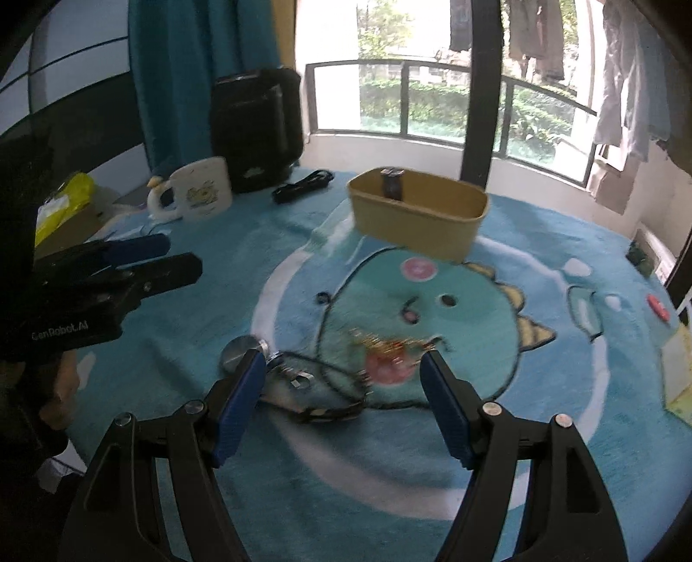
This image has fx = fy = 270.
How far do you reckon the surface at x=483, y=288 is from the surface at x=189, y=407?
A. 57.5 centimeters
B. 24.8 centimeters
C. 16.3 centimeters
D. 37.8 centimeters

B.

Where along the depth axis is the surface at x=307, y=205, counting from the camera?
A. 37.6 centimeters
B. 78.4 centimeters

A.

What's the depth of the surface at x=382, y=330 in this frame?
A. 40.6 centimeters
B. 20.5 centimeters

B.

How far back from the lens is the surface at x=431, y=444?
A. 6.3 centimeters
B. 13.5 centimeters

B.

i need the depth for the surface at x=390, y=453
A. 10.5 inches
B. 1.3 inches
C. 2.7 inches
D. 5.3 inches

D.

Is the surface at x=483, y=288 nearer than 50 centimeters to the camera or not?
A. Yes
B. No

A.

